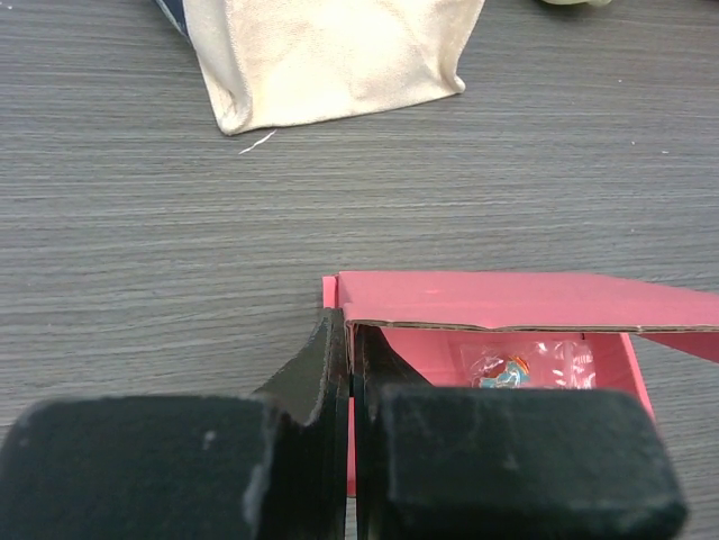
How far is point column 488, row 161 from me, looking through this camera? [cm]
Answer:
25.7 centimetres
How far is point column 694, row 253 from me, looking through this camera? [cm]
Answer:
24.8 centimetres
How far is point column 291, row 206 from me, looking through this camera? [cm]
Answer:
22.5 centimetres
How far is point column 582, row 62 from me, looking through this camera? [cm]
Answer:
31.0 centimetres
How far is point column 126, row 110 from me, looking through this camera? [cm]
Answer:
23.7 centimetres
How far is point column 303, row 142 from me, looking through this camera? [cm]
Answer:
24.4 centimetres
